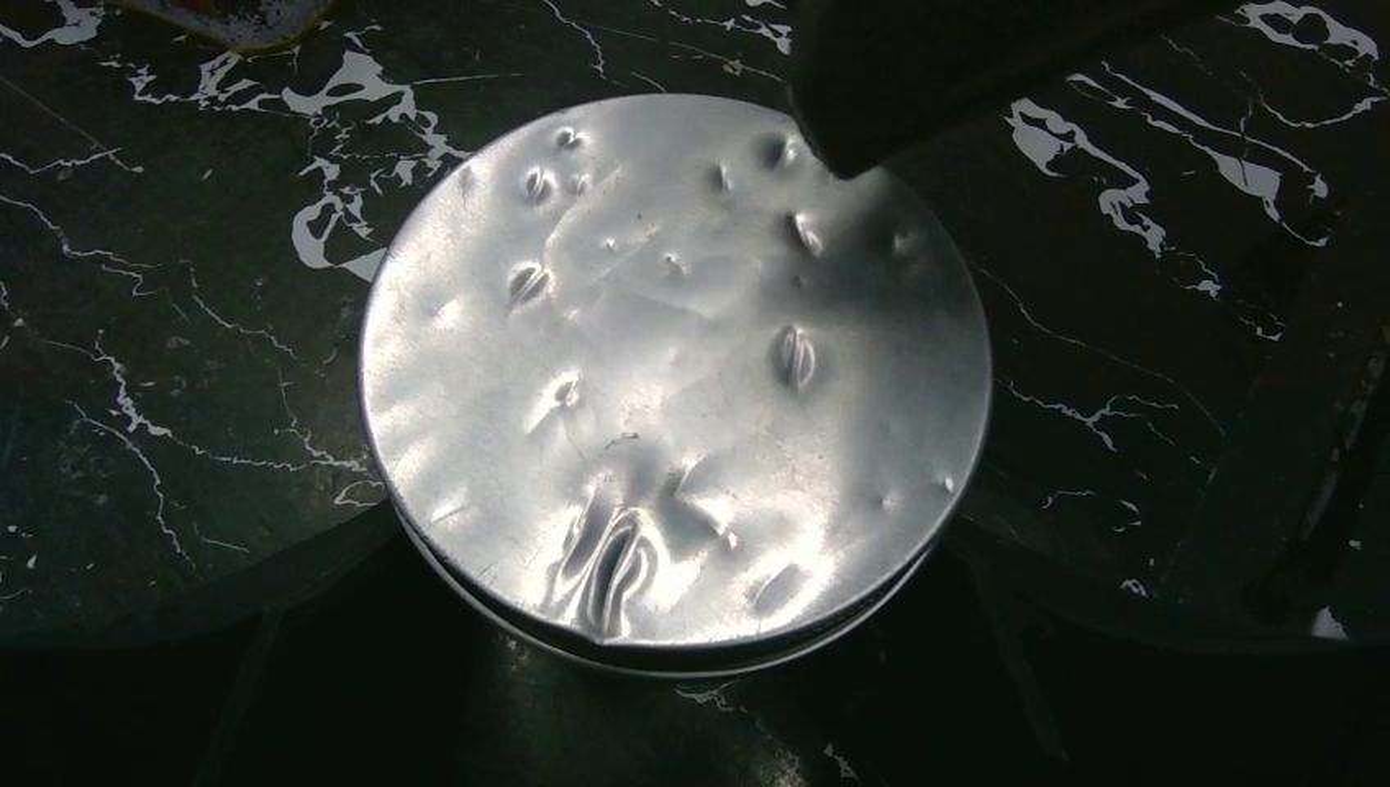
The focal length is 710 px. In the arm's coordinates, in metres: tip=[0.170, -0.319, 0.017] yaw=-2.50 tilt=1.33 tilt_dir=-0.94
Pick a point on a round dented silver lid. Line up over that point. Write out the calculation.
Round dented silver lid: at (677, 343)
Spot straight below the gripper: (670, 484)
Gap right in the image ≈ -0.002 m
Gap up in the image ≈ -0.003 m
Image right, in the arm's axes = (cos(yaw), sin(yaw)) = (cos(-2.50), sin(-2.50)) = (-0.801, -0.598)
Image up, in the arm's axes = (-sin(yaw), cos(yaw)) = (0.598, -0.801)
Move = gap right × image right + gap up × image up = -0.002 × (-0.801, -0.598) + (-0.003) × (0.598, -0.801) = (0.000, 0.004) m
New position = tip + move = (0.170, -0.319) + (0.000, 0.004) = (0.170, -0.315) m
Length of the move = √(0.000² + 0.004²) = 0.004 m
Lined up already (within 0.02 m)? 0.004 < 0.02, so yes
